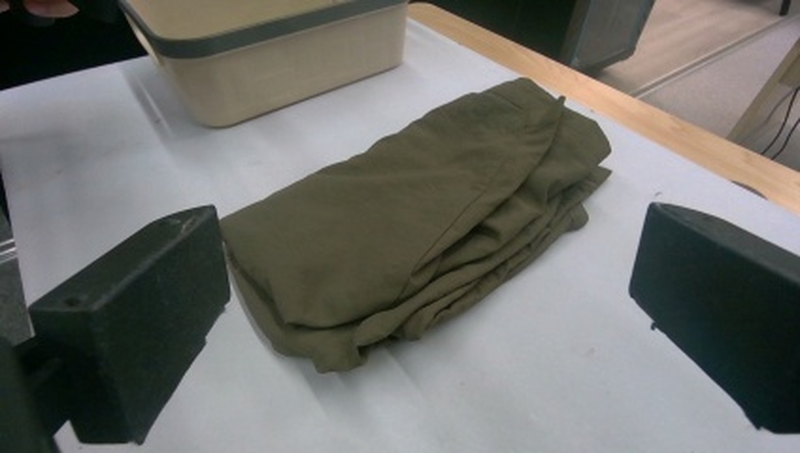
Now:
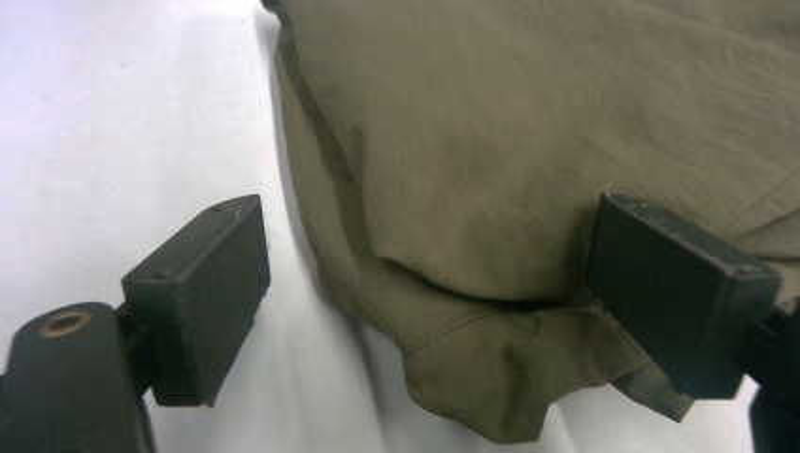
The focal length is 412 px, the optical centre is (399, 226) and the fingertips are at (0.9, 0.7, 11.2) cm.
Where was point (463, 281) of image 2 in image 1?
[324, 317]
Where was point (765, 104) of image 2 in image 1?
[442, 203]
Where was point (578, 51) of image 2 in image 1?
[365, 204]
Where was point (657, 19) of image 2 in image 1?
[393, 180]
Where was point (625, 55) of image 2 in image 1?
[384, 201]
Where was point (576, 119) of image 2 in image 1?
[367, 239]
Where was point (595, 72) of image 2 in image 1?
[372, 214]
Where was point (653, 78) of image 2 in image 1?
[398, 207]
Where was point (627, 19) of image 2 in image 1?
[380, 185]
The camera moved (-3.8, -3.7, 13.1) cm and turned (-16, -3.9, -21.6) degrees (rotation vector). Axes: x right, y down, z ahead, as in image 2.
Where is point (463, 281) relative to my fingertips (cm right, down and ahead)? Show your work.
Same point in image 1: (324, 317)
Lens distortion: small
Corrected for the turn = (324, 317) rotated by (16, 3.9, 21.6) degrees = (347, 175)
Shift in x = 347 − 463 = -116 px
Pixels from centre = 347 − 399 = -52 px
Depth = (focal length × move right − pixels from centre × move ahead) ÷ shift = (412 × (-3.8) − (-52) × 13.1) ÷ (-116) = (-1565.6 − (-681.2)) ÷ (-116) = -884.4 ÷ (-116) = 7.6 cm
Right of the camera = (x − centre x) × depth ÷ focal length = (463 − 399) × 7.6 ÷ 412 = 1.2 cm
Down from the camera = (y − centre y) × depth ÷ focal length = (281 − 226) × 7.6 ÷ 412 = 1.0 cm
Offset = (right, down, depth) − fingertips = (1.2, 1.0, 7.6) − (0.9, 0.7, 11.2) = (0.3, 0.3, -3.6) cm
Between the fingers? maybe
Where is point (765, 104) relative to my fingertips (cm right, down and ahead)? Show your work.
Same point in image 1: (442, 203)
Lens distortion: small
Corrected for the turn = (442, 203) rotated by (16, 3.9, 21.6) degrees = (501, 109)
Shift in x = 501 − 765 = -264 px
Pixels from centre = 501 − 399 = 102 px
Depth = (focal length × move right − pixels from centre × move ahead) ÷ shift = (412 × (-3.8) − 102 × 13.1) ÷ (-264) = (-1565.6 − 1336.2) ÷ (-264) = -2901.8 ÷ (-264) = 11.0 cm
Right of the camera = (x − centre x) × depth ÷ focal length = (765 − 399) × 11.0 ÷ 412 = 9.8 cm
Down from the camera = (y − centre y) × depth ÷ focal length = (104 − 226) × 11.0 ÷ 412 = -3.3 cm
Offset = (right, down, depth) − fingertips = (9.8, -3.3, 11.0) − (0.9, 0.7, 11.2) = (8.9, -4.0, -0.2) cm
Between the fingers? no
